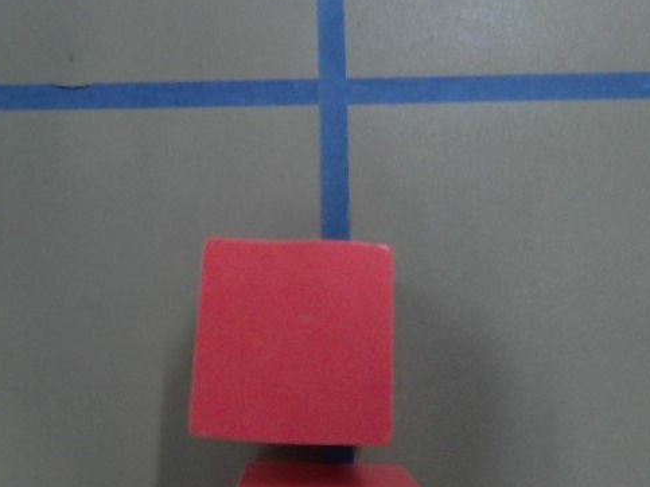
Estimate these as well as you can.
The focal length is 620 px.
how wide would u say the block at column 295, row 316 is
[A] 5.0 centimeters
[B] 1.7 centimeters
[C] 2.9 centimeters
[A] 5.0 centimeters
